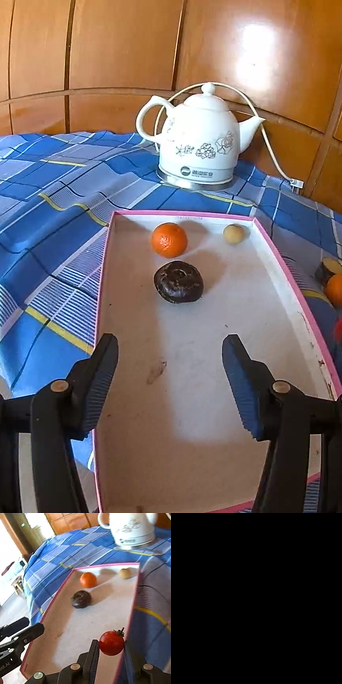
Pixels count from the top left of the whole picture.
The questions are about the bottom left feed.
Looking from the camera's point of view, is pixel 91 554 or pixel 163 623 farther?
pixel 91 554

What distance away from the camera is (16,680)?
899 mm

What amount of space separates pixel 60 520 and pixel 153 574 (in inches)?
48.40

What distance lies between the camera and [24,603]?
66.89 inches

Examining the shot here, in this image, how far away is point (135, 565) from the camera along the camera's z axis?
0.254 metres

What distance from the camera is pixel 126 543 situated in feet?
1.188

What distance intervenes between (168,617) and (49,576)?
411mm

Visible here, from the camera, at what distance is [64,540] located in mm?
794

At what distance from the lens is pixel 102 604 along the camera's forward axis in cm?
25.2

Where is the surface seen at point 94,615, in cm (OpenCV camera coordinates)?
(1.8, 3.4, 24.1)

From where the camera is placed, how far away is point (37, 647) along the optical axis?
9.70 inches

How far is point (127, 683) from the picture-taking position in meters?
0.135

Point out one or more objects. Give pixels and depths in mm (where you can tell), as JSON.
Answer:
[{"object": "red tomato", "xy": [111, 643], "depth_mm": 110}, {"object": "small tan fruit", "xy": [125, 573], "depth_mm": 259}, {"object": "dark round fruit", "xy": [81, 599], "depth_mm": 254}, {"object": "pink-rimmed white tray", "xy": [132, 598]}, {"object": "white kettle", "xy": [132, 522], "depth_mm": 297}]

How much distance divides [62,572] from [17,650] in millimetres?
321

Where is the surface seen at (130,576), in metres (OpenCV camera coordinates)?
(0.099, -0.051, 0.261)

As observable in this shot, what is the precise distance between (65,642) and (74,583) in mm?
170

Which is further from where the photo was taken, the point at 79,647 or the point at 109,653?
the point at 79,647
